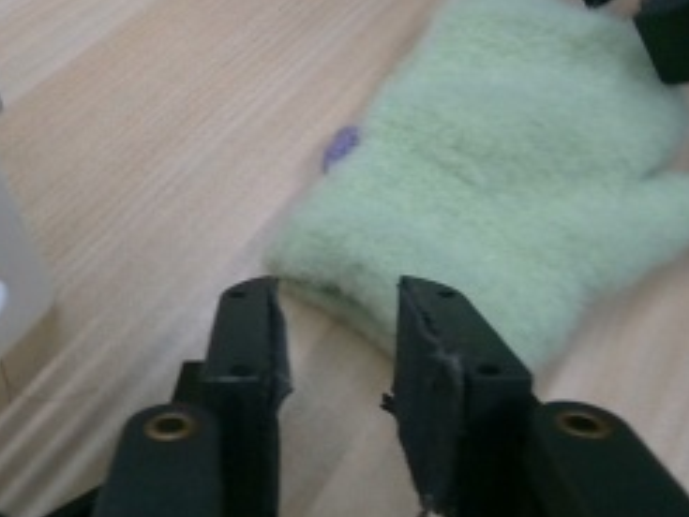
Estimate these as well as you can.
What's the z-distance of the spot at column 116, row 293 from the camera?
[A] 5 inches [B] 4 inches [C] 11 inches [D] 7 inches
A
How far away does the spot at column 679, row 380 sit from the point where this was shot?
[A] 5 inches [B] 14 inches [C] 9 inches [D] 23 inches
A
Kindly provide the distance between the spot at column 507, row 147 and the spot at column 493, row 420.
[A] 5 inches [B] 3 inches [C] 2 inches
B
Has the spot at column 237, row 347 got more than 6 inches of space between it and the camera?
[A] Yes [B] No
B
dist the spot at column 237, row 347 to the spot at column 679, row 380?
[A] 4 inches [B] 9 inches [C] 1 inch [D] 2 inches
A
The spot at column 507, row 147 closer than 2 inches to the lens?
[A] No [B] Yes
A
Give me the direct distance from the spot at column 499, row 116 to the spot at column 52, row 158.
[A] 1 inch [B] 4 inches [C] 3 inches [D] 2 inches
B
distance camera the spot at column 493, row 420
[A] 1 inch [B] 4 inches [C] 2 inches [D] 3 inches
D
